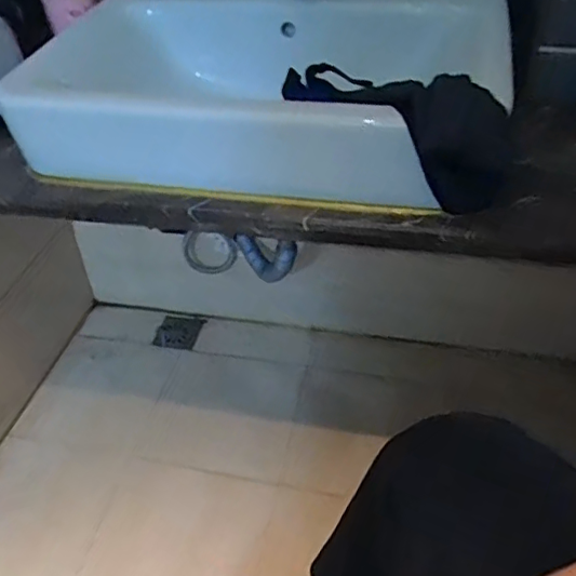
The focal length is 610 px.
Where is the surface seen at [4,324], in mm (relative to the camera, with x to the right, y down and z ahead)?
(-574, 75, 1218)

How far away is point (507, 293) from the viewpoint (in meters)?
1.144

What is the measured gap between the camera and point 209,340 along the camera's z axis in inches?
53.07

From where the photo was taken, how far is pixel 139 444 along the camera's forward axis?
114.4 cm

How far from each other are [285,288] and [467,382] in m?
0.405

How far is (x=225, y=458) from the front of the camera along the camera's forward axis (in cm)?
112.2

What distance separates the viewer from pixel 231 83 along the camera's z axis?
2.717 ft

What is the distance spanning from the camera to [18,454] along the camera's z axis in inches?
46.23

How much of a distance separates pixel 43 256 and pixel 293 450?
2.213ft

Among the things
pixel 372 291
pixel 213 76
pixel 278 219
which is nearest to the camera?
pixel 278 219

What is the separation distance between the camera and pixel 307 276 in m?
1.231

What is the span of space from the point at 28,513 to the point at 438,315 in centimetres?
86.0

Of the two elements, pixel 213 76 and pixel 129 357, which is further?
pixel 129 357

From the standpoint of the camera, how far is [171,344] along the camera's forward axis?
1366mm

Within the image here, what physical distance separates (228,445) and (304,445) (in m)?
0.140

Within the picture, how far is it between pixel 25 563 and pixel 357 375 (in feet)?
2.315

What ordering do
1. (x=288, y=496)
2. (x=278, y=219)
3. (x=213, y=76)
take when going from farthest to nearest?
(x=288, y=496), (x=213, y=76), (x=278, y=219)

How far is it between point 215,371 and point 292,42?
29.52 inches

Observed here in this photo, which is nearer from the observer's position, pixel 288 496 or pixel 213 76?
pixel 213 76

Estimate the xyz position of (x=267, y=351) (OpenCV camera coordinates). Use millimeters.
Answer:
(-44, 136, 1301)

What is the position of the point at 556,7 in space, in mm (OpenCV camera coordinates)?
(246, -258, 571)

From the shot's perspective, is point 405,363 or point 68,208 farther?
point 405,363

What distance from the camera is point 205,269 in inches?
49.86
